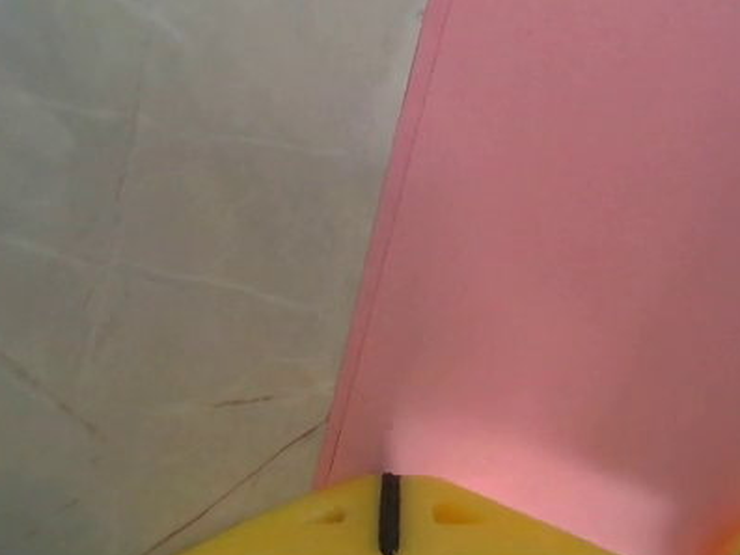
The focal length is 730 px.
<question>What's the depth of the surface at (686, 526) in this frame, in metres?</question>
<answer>0.135m.</answer>
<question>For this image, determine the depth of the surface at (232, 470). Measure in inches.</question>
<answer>3.0in.</answer>
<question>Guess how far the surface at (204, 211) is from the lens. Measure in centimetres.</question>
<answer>6.1cm.</answer>
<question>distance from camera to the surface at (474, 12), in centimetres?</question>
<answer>7.4cm.</answer>
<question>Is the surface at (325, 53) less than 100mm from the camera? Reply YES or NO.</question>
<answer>YES.</answer>
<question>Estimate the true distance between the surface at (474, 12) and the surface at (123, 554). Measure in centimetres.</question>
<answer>6.3cm.</answer>
